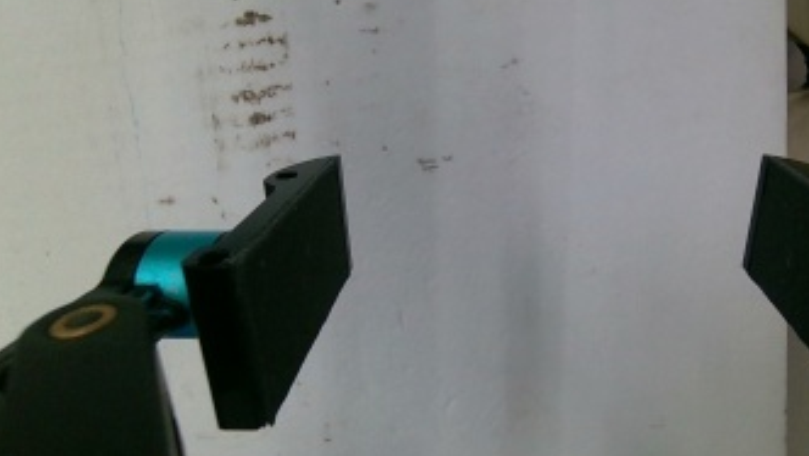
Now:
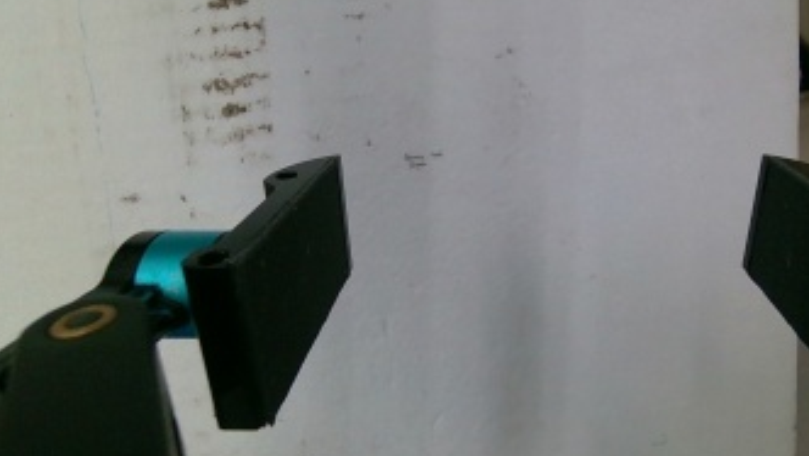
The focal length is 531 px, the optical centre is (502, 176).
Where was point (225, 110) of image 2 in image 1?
[252, 119]
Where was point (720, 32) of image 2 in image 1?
[711, 42]
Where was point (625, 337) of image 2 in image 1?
[624, 327]
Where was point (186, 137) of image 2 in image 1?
[217, 144]
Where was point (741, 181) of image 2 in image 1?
[733, 181]
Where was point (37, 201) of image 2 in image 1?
[83, 203]
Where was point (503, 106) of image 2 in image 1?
[508, 112]
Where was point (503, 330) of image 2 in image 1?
[510, 320]
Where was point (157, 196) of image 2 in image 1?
[191, 198]
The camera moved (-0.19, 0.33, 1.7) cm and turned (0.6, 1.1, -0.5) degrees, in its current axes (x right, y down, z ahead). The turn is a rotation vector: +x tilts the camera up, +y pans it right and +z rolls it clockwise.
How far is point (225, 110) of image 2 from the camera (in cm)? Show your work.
Same point in image 1: (252, 119)
Lens distortion: small
With the camera's turn undone = (252, 119) rotated by (-0.6, -1.1, 0.5) degrees = (240, 122)
Parallax in x = 240 − 225 = 15 px
Pixels from centre = 240 − 502 = -262 px
Depth = (focal length × move right − pixels from centre × move ahead) ÷ parallax = (531 × (-0.19) − (-262) × 1.7) ÷ 15 = (-100.89 − (-445.4)) ÷ 15 = 344.51 ÷ 15 = 23.0 cm
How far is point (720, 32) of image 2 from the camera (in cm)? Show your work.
Same point in image 1: (711, 42)
Lens distortion: small
With the camera's turn undone = (711, 42) rotated by (-0.6, -1.1, 0.5) degrees = (700, 51)
Parallax in x = 700 − 720 = -20 px
Pixels from centre = 700 − 502 = 198 px
Depth = (focal length × move right − pixels from centre × move ahead) ÷ parallax = (531 × (-0.19) − 198 × 1.7) ÷ (-20) = (-100.89 − 336.6) ÷ (-20) = -437.49 ÷ (-20) = 21.9 cm
